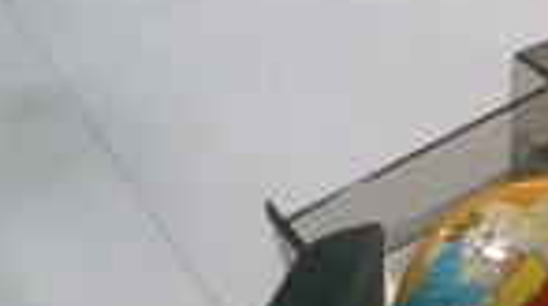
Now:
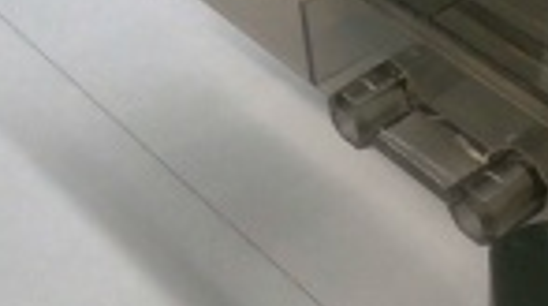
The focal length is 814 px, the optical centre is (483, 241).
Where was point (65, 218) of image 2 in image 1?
out of view
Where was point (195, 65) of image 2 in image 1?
out of view
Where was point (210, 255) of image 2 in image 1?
out of view
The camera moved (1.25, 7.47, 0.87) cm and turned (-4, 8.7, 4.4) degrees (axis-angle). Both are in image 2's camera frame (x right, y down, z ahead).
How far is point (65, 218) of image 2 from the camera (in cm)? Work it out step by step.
Match in image 1: out of view, so can't triangulate
Depth by eye ~ 21.0 cm
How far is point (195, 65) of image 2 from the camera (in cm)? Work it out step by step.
Match in image 1: out of view, so can't triangulate
Depth by eye ~ 25.1 cm
